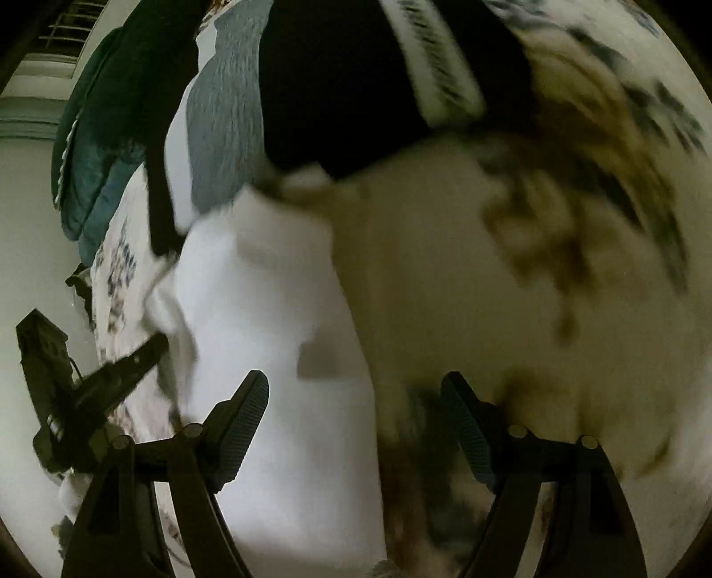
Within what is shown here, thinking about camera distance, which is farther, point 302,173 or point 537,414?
point 302,173

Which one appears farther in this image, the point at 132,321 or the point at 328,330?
the point at 132,321

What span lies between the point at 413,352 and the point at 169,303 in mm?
235

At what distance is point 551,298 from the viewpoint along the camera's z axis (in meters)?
0.092

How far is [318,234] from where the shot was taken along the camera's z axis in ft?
0.465

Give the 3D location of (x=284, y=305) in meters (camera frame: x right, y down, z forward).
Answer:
(-0.036, 0.002, 0.138)

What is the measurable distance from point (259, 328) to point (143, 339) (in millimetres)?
259

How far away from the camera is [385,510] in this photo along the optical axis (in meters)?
0.127

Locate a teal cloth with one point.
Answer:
(94, 133)

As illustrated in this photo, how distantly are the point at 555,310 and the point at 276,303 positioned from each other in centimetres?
13.3

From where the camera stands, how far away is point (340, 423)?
130 mm

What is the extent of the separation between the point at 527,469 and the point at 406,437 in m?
0.075

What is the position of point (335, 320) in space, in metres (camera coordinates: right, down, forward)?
(-0.009, 0.010, 0.135)

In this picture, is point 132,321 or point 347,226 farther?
point 132,321

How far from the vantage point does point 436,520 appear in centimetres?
11.2

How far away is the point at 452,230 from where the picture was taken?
11.3 cm

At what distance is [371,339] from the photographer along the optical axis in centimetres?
13.2

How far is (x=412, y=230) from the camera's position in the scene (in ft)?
0.399
